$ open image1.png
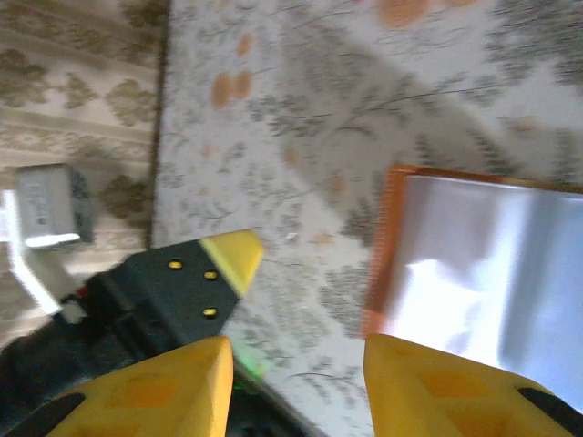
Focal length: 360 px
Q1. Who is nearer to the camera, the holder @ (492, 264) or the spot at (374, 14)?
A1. holder @ (492, 264)

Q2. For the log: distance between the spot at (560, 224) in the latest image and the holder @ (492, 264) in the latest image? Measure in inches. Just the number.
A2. 1.4

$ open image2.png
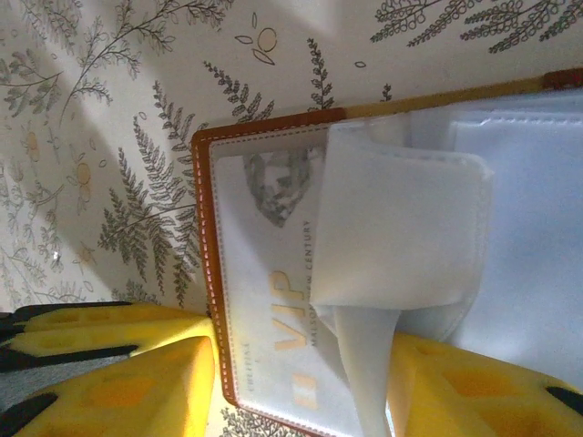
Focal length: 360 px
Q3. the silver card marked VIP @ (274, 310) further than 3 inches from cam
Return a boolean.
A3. True

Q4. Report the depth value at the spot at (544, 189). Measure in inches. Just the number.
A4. 2.9

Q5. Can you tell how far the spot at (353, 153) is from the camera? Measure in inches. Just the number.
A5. 3.5

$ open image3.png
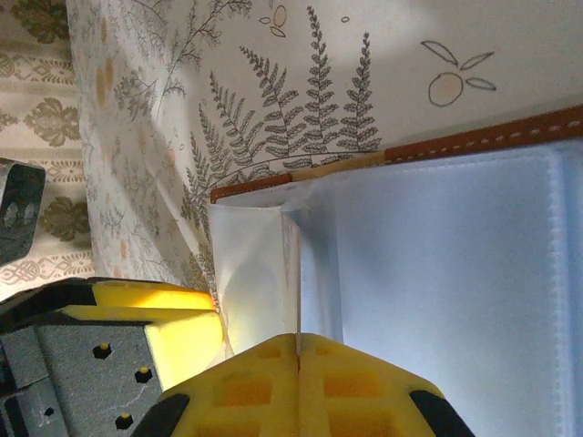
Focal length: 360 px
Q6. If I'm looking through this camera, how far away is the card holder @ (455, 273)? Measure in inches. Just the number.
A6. 3.4

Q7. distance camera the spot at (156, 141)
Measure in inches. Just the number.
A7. 9.6

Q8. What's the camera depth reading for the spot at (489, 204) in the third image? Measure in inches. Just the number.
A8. 3.0

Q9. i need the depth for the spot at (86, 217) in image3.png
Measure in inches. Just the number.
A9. 21.7

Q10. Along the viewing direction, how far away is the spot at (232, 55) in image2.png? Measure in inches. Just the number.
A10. 4.7

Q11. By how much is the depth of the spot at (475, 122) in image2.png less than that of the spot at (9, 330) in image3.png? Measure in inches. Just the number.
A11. 1.9

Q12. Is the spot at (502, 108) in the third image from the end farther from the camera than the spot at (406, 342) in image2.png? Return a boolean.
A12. True

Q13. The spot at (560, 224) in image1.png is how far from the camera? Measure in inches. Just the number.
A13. 6.6

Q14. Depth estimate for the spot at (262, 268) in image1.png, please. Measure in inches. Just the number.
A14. 13.1

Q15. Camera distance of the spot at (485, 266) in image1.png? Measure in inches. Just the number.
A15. 7.5

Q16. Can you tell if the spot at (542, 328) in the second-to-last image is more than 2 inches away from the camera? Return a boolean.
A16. True

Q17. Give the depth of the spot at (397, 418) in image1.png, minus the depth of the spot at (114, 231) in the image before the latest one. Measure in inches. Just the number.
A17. -4.1

